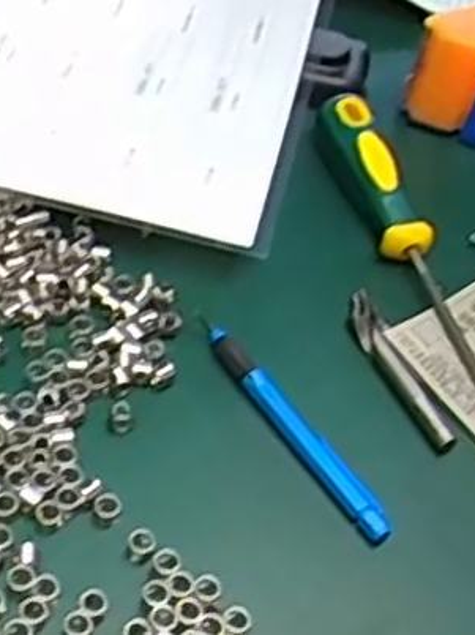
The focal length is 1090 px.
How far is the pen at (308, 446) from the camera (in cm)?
45.1
